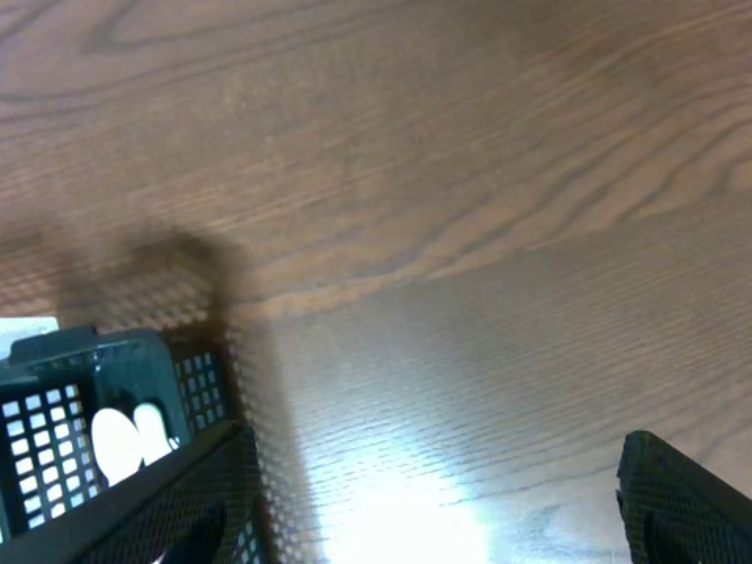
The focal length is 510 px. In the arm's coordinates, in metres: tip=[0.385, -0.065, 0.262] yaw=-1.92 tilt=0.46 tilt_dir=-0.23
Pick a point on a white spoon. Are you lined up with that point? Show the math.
White spoon: pixel (113, 430)
Going straight down, the gripper lands at: (458, 337)
Gap right in the picture ≈ -0.249 m
Gap up in the picture ≈ -0.069 m
Picture right, in the arm's axes = (cos(yaw), sin(yaw)) = (cos(-1.92), sin(-1.92)) = (-0.342, -0.940)
Picture up, in the arm's axes = (-sin(yaw), cos(yaw)) = (0.940, -0.342)
Move = gap right · picture right + gap up · picture up = -0.249 · (-0.342, -0.940) + (-0.069) · (0.940, -0.342) = (0.020, 0.258) m
New position = tip + move = (0.385, -0.065) + (0.020, 0.258) = (0.405, 0.193) m
Distance to move = √(0.020² + 0.258²) = 0.259 m
Lined up (within 0.02 m)? 0.259 ≥ 0.02, so no
